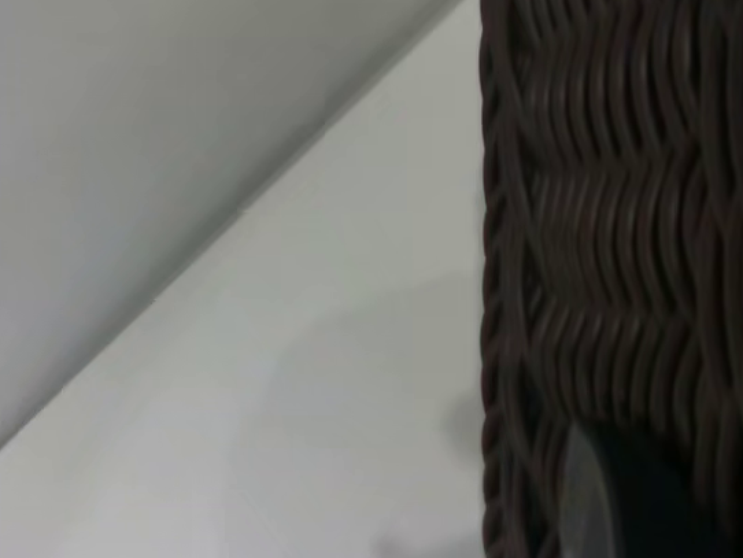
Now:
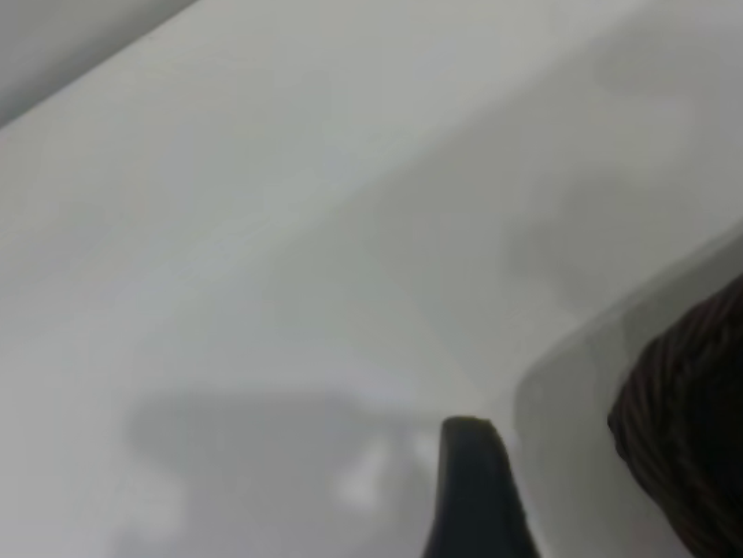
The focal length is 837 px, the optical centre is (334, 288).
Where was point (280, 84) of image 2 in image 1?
[424, 202]
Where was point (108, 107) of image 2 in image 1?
[254, 255]
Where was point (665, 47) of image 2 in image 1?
out of view
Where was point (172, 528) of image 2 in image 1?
out of view
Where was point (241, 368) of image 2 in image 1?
[412, 531]
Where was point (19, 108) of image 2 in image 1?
[176, 268]
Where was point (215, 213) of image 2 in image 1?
[369, 355]
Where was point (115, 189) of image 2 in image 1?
[267, 341]
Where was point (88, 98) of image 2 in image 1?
[234, 249]
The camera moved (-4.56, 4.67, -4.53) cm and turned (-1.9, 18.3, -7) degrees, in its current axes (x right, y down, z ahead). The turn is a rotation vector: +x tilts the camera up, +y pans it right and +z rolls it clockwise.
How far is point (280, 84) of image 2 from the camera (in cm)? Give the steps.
Same point in image 1: (424, 202)
Lens distortion: small
Corrected for the turn = (424, 202) rotated by (1.9, -18.3, 7) degrees = (166, 167)
Disparity in x = 166 - 280 = -114 px
Pixels from centre = 166 - 334 = -168 px
Depth = (focal length × move right - pixels from centre × move ahead) / disparity = (837 × (-4.56) - (-168) × (-4.53)) / (-114) = (-3816.72 - 761.04) / (-114) = -4577.76 / (-114) = 40.2 cm
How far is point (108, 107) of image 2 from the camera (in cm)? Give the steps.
Same point in image 1: (254, 255)
Lens distortion: small
Corrected for the turn = (254, 255) rotated by (1.9, -18.3, 7) degrees = (-27, 195)
Disparity in x = -27 - 108 = -135 px
Pixels from centre = -27 - 334 = -361 px
Depth = (focal length × move right - pixels from centre × move ahead) / disparity = (837 × (-4.56) - (-361) × (-4.53)) / (-135) = (-3816.72 - 1635.33) / (-135) = -5452.05 / (-135) = 40.4 cm
